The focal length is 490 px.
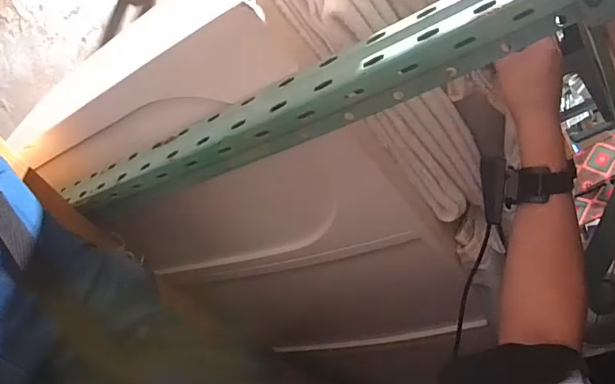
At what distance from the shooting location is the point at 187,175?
0.527 meters

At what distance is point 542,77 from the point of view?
45.8 cm

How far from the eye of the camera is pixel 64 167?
2.185 ft

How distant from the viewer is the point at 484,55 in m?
0.341

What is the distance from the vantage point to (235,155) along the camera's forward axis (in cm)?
47.6

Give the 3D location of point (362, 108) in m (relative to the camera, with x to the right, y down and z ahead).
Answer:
(0.049, -0.072, 0.421)

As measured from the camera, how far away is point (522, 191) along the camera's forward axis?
46.5 cm

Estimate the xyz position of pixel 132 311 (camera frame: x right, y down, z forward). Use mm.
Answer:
(-169, 127, 456)

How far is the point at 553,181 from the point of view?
448 mm

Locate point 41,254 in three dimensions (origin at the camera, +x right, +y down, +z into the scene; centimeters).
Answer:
(-24.8, 7.2, 41.4)

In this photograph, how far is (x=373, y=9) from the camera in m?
0.478

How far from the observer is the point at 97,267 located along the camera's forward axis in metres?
0.451

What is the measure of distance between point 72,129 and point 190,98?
21.0 centimetres
